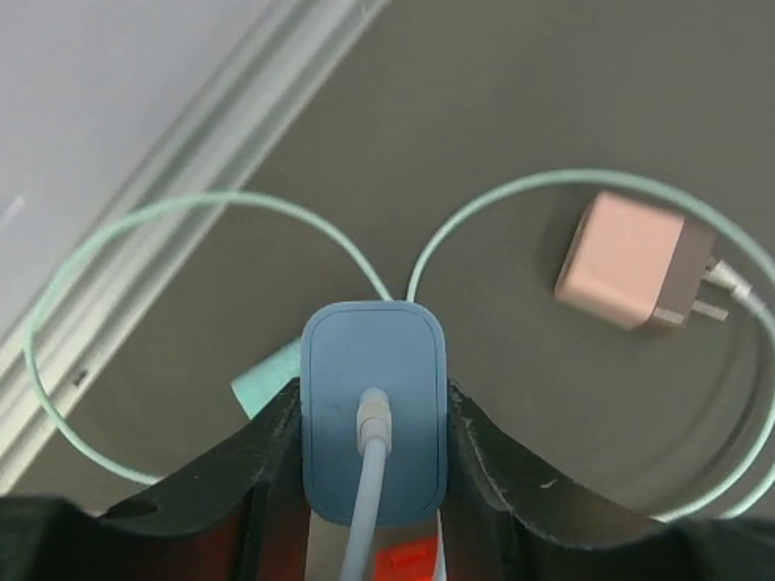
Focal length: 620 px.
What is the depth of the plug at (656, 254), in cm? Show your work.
Actual size: about 4.5 cm
Opposite edges: (632, 327), (671, 210)
Size in the image = sqrt((671 - 632)^2 + (327 - 210)^2) = 123 px
Depth = focal length * actual size / size in the image = 620 * 4.5 / 123 = 22.7 cm
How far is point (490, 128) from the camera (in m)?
0.258
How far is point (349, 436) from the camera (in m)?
0.118
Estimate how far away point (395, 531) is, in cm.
22.9
